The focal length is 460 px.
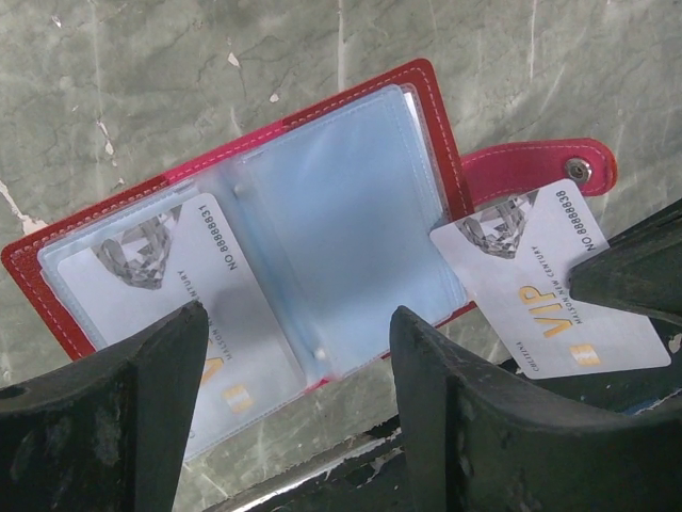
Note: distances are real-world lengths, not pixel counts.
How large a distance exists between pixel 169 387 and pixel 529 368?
0.154 m

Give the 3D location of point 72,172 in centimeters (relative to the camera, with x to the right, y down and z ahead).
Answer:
(-8.7, -2.7, 14.4)

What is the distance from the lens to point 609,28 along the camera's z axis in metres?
0.186

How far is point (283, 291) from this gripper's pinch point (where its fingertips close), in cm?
2.0

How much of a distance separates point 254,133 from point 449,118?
0.244 feet

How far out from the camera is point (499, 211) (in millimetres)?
163

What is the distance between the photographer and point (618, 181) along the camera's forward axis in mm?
209

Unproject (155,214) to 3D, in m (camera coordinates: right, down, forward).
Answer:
(-0.060, -0.013, 0.145)

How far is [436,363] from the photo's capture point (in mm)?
96

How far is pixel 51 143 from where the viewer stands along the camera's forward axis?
0.140m

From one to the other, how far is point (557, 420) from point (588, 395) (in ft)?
0.696

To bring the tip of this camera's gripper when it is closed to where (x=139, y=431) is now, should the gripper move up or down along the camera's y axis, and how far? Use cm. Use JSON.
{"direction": "down", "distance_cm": 1.7}

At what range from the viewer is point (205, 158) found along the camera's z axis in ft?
0.504

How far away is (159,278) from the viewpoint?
150mm

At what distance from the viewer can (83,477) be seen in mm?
69

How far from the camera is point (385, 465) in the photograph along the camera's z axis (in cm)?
21.8

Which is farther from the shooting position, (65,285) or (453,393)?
(65,285)

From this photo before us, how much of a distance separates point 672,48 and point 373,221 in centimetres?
14.9

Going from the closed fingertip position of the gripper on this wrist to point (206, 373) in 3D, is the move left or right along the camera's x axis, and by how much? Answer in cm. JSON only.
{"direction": "left", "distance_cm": 3.5}

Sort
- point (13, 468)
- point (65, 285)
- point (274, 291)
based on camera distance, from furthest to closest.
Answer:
point (274, 291) > point (65, 285) > point (13, 468)

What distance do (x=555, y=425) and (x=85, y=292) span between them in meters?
0.141

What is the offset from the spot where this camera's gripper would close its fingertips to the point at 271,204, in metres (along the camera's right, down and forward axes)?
(-0.010, -0.036, 0.007)

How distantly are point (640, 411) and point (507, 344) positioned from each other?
11.6 centimetres

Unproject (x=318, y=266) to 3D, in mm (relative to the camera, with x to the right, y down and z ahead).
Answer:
(-9, 4, 167)

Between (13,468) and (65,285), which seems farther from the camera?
(65,285)

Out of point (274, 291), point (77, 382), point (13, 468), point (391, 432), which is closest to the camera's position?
point (13, 468)

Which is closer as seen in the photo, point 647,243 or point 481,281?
point 647,243
